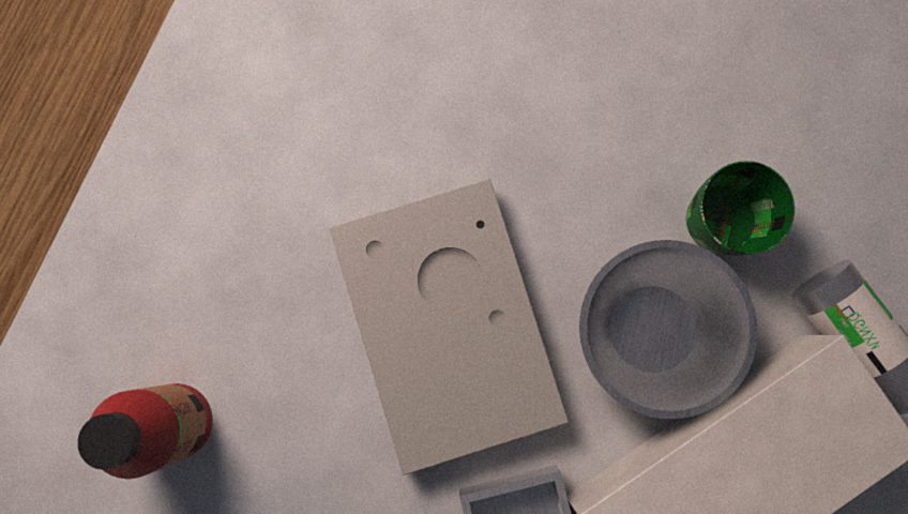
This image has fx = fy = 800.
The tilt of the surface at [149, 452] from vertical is 30 deg.
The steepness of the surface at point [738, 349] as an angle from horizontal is 70 deg.
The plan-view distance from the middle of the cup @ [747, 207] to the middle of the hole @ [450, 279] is 19 centimeters.
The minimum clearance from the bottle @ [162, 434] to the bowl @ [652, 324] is 25 centimeters.
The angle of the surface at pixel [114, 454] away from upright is 90 deg.
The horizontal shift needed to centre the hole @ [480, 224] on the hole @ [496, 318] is 6 centimeters.
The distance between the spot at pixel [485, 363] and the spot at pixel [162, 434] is 20 centimeters.
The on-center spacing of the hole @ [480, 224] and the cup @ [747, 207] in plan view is 17 centimeters.
